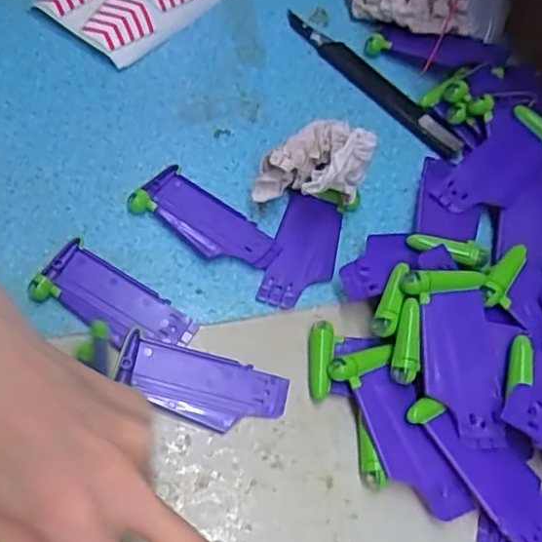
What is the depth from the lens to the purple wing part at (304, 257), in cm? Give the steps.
Edges: (321, 198), (286, 309)
True span across the view ≈ 6.9 cm
Span in the image = √((321 - 286)² + (309 - 198)²) = 116 px
Focal length ≈ 620 px
Depth = focal length · true span / span in the image = 620 · 6.9 / 116 = 36.9 cm
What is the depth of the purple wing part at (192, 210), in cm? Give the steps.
Edges: (145, 184), (270, 262)
True span across the view ≈ 8.9 cm
Span in the image = √((270 - 145)² + (262 - 184)²) = 147 px
Depth = focal length · true span / span in the image = 620 · 8.9 / 147 = 37.5 cm
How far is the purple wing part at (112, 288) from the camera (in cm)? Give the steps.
Edges: (57, 254), (186, 344)
True span across the view ≈ 8.7 cm
Span in the image = √((186 - 57)² + (344 - 254)²) = 157 px
Depth = focal length · true span / span in the image = 620 · 8.7 / 157 = 34.4 cm
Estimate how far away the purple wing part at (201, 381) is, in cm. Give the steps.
Edges: (117, 361), (282, 414)
True span across the view ≈ 9.1 cm
Span in the image = √((282 - 117)² + (414 - 361)²) = 173 px
Depth = focal length · true span / span in the image = 620 · 9.1 / 173 = 32.6 cm
